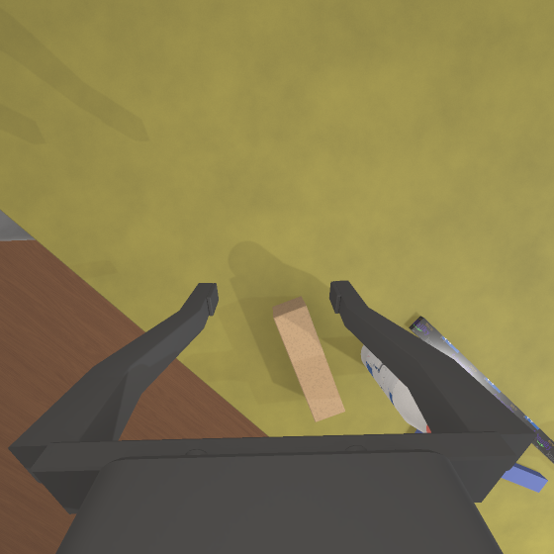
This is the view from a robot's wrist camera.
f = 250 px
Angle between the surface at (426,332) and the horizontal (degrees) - 0°
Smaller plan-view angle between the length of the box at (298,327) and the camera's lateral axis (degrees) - 69°
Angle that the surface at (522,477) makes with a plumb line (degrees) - 89°
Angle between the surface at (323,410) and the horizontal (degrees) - 0°
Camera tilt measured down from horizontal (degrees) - 79°
